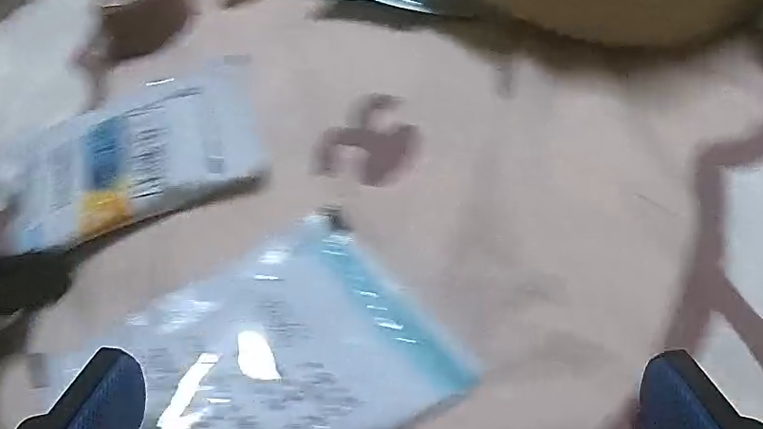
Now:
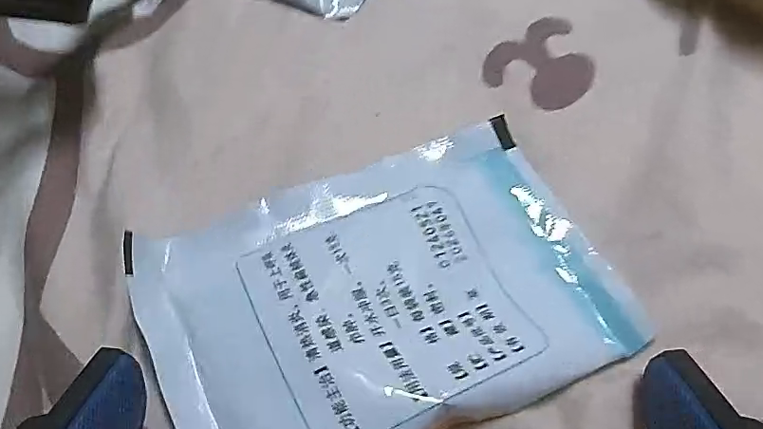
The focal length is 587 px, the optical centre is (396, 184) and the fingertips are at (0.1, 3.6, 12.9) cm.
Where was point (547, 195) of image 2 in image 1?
[376, 266]
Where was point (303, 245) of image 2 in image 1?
[171, 345]
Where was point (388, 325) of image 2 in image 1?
[243, 401]
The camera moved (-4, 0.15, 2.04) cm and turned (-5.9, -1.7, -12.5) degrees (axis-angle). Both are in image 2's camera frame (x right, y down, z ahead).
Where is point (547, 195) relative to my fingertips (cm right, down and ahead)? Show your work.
Match in image 1: (376, 266)
Lens distortion: small
With the camera's turn undone = (376, 266) rotated by (5.9, 1.7, 12.5) degrees = (383, 201)
Shift in x = 383 - 547 = -164 px
Pixels from centre = 383 - 396 = -13 px
Depth = (focal length * move right - pixels from centre * move ahead) / shift = (587 * (-4) - (-13) * 2.04) / (-164) = (-2348 - (-26.52)) / (-164) = -2321.48 / (-164) = 14.2 cm
Right of the camera = (x - centre x) * depth / focal length = (547 - 396) * 14.2 / 587 = 3.7 cm
Down from the camera = (y - centre y) * depth / focal length = (195 - 184) * 14.2 / 587 = 0.3 cm
Offset = (right, down, depth) - fingertips = (3.7, 0.3, 14.2) - (0.1, 3.6, 12.9) = (3.6, -3.3, 1.3) cm
Between the fingers? no
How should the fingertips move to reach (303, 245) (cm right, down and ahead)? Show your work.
Match in image 1: (171, 345)
Lens distortion: too large to triangulate
Depth by eye ≈ 12.8 cm
Right of the camera = (x - centre x) * depth / focal length = (303 - 396) * 12.8 / 587 = -2.0 cm
Down from the camera = (y - centre y) * depth / focal length = (245 - 184) * 12.8 / 587 = 1.3 cm
Offset = (right, down, depth) - fingertips = (-2.0, 1.3, 12.8) - (0.1, 3.6, 12.9) = (-2.1, -2.3, -0.1) cm
Between the fingers? no
